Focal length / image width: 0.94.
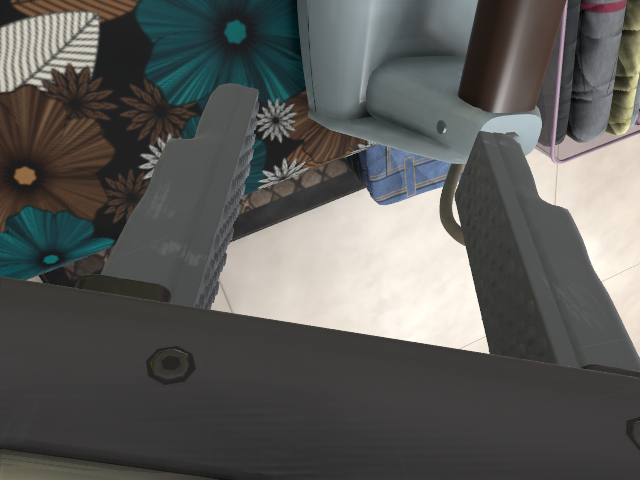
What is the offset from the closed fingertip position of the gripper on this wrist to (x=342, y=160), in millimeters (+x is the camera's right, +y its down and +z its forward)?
(21, -89, 702)

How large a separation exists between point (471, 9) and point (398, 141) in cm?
7.6

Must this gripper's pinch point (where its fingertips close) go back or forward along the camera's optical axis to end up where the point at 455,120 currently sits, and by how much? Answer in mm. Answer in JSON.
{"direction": "forward", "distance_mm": 94}

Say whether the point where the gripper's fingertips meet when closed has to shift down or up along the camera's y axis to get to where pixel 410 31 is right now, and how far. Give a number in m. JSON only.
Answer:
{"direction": "up", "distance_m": 0.072}

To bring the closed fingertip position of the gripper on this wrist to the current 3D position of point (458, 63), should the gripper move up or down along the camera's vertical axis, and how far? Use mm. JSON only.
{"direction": "up", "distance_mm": 61}

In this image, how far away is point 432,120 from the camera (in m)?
0.255

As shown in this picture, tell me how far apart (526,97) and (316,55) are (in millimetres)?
105

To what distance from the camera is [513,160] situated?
135mm

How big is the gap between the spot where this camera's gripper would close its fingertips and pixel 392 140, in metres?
0.123

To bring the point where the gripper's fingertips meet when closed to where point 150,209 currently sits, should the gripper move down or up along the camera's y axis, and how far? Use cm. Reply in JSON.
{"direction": "down", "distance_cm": 1.9}

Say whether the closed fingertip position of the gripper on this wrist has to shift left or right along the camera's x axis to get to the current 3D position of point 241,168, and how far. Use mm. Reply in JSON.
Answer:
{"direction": "left", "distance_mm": 26}

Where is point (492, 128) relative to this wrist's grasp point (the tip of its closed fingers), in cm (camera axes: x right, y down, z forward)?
(5.8, -2.0, 8.8)

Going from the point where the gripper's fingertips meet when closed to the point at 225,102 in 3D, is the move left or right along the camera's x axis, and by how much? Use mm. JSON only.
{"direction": "left", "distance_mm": 31}

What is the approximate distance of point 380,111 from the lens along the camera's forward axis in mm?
281

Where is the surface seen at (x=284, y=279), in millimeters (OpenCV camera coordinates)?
(-55, 61, 937)

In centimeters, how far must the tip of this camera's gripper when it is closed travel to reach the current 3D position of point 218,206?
5.7

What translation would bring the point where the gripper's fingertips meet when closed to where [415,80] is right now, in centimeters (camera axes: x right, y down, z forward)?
(3.2, -4.7, 11.6)

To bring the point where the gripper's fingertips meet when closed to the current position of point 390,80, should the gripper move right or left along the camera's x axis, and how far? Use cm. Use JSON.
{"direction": "right", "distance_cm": 2.2}

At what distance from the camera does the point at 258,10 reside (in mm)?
304
